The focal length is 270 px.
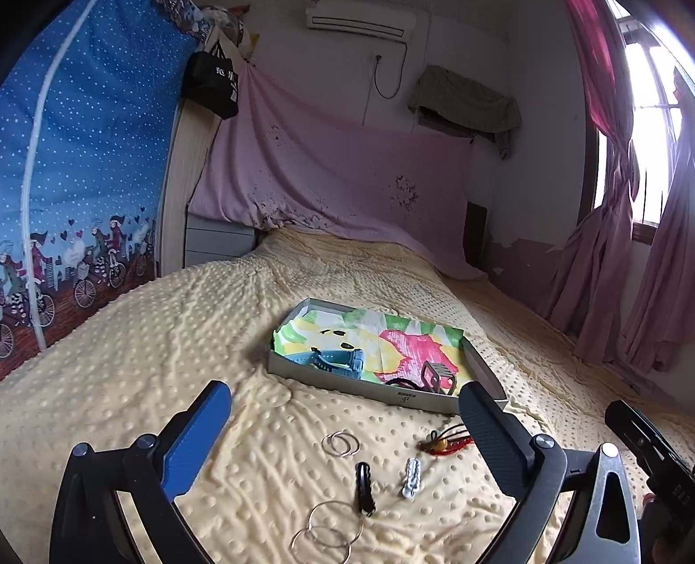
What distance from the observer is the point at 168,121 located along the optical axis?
0.852 meters

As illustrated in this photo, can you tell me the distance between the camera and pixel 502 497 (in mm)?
183

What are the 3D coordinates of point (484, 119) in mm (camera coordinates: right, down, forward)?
(958, -1175, 1519)

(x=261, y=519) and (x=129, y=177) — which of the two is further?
(x=129, y=177)

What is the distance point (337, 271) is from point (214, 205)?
841mm

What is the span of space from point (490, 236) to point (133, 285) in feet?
7.067

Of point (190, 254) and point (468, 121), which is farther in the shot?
point (468, 121)

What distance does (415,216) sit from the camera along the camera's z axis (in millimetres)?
1747

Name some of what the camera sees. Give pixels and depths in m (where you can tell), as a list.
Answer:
- brown clip [439,376]: 0.324 m
- black hair clip [364,487]: 0.193 m
- white hair clip [412,477]: 0.211 m
- blue printed curtain [82,174]
- blue watch [339,360]
- pink sheet [341,174]: 1.666 m

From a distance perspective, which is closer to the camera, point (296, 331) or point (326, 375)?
point (326, 375)

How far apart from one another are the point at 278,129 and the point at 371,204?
79.6 centimetres

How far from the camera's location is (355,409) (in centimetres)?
29.4

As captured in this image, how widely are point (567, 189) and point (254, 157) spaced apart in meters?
1.772

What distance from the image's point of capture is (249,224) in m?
1.340

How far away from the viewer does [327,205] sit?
1532 mm

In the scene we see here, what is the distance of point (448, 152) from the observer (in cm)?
171.1

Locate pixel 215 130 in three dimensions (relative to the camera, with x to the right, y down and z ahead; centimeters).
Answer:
(-79.6, -95.3, 135.8)

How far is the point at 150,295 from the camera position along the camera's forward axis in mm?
416
